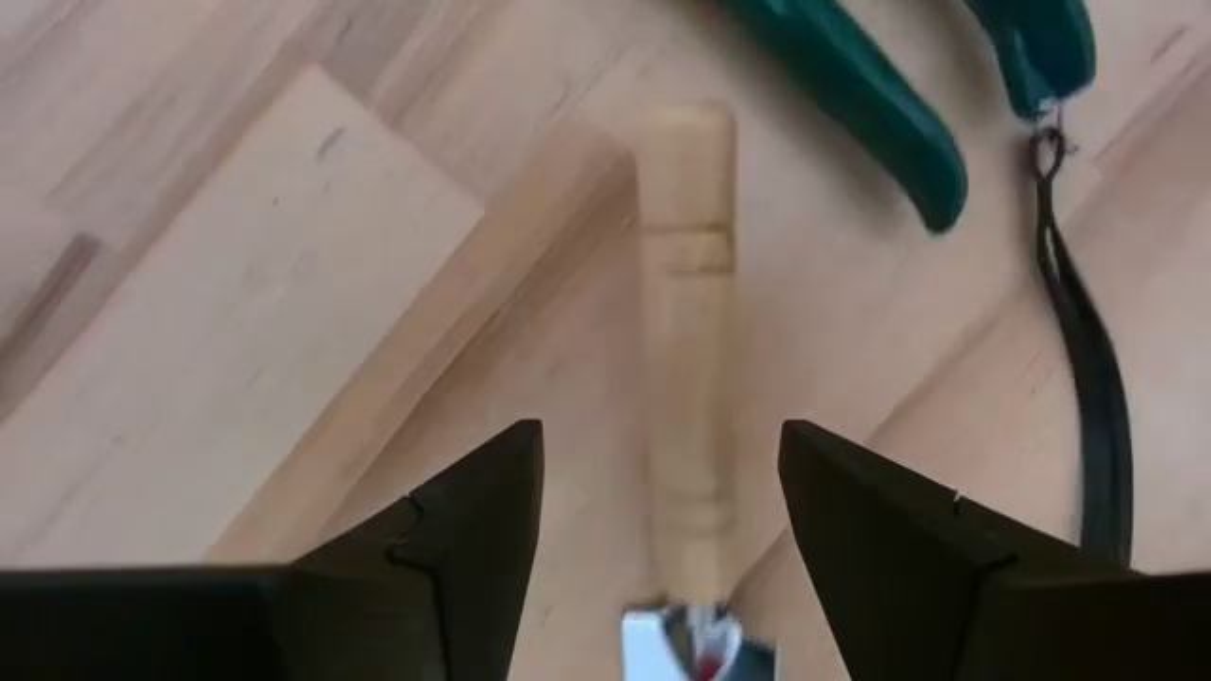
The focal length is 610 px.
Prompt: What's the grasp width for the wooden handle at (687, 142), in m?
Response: About 0.014 m across.

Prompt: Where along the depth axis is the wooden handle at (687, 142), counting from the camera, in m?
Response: The depth is 0.098 m.

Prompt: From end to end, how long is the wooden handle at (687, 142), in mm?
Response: It measures roughly 91 mm.

